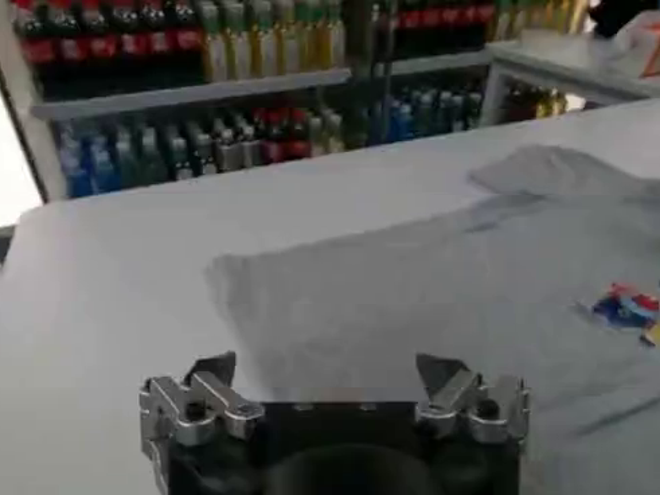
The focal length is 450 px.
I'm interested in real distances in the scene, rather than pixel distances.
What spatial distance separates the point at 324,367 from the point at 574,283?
0.24 metres

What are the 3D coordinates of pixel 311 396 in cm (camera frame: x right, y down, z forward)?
(-1.3, 10.1, 30.0)

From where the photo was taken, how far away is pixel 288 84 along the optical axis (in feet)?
4.23

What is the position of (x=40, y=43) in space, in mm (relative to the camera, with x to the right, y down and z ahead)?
(-689, -485, 1010)

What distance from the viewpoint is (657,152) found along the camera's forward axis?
0.66m

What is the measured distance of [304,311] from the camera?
14.53 inches

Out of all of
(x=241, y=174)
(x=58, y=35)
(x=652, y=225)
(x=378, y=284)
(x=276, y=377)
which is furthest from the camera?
(x=58, y=35)

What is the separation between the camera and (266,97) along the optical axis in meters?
1.46

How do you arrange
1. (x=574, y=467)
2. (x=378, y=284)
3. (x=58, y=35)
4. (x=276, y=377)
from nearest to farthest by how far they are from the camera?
(x=574, y=467), (x=276, y=377), (x=378, y=284), (x=58, y=35)

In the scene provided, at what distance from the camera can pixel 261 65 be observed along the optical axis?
1255 millimetres

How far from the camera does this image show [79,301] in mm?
373

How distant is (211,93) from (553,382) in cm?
114.7

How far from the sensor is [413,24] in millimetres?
1401

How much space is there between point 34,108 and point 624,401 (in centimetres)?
128.4

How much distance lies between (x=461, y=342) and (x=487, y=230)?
0.17 metres

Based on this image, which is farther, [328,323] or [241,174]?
[241,174]

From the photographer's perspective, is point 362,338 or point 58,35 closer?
point 362,338

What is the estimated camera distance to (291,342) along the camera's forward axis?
340 millimetres

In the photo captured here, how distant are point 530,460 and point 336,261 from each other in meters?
0.23

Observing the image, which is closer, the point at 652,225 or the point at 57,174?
the point at 652,225

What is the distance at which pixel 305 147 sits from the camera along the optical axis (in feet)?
4.66

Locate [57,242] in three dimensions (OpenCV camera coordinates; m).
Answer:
(-0.288, -0.005, 0.447)

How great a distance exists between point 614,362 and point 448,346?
116 mm
